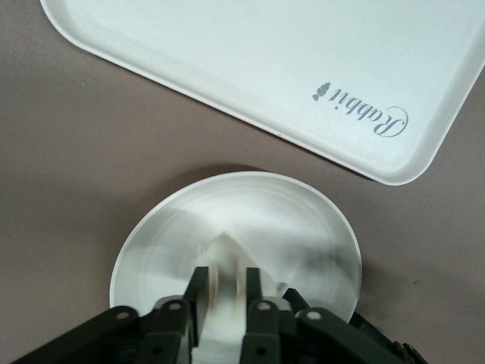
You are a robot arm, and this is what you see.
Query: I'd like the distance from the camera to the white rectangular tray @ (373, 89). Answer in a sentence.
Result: The distance between the lens and the white rectangular tray @ (373, 89) is 22.8 cm.
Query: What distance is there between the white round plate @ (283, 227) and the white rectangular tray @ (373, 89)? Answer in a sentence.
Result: The actual distance between the white round plate @ (283, 227) and the white rectangular tray @ (373, 89) is close to 13.0 cm.
